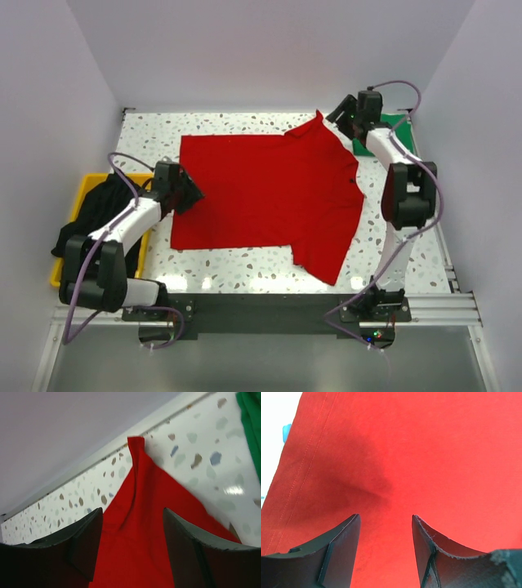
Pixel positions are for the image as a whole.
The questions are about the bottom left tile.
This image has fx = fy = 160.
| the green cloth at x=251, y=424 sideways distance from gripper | Right by 119 millimeters |
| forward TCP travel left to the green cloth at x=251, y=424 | 73 millimeters |
